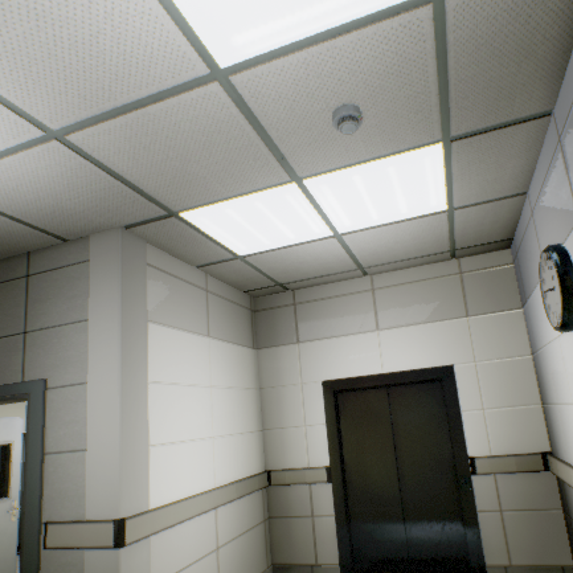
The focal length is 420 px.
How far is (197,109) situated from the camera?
7.65 feet

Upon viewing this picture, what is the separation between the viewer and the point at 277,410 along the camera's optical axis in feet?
16.5

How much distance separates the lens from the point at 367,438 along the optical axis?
4636 mm

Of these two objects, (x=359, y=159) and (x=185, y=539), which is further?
(x=185, y=539)

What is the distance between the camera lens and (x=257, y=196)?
10.4 ft

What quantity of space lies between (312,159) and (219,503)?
3.13 metres

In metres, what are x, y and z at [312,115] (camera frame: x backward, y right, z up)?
(-2.41, 0.16, 0.91)

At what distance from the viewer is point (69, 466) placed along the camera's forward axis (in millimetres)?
3130

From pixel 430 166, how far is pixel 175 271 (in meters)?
2.43

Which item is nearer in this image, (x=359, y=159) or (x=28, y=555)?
(x=359, y=159)

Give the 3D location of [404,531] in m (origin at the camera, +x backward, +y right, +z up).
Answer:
(-4.22, 1.27, -2.65)

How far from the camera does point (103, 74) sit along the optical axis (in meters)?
2.11

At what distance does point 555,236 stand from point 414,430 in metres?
2.63

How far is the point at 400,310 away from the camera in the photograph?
15.7 feet

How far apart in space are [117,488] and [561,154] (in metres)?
3.53

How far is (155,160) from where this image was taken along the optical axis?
2.72 meters

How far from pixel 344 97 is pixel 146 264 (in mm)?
2175

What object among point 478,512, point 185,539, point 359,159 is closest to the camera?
point 359,159

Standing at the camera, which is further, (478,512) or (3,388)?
(478,512)

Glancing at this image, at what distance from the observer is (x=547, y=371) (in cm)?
350

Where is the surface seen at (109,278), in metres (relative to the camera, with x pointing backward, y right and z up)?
(-3.41, -1.34, 0.04)

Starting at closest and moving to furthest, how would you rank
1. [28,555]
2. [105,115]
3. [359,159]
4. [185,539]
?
[105,115]
[359,159]
[28,555]
[185,539]

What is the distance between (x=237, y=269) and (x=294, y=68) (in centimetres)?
264
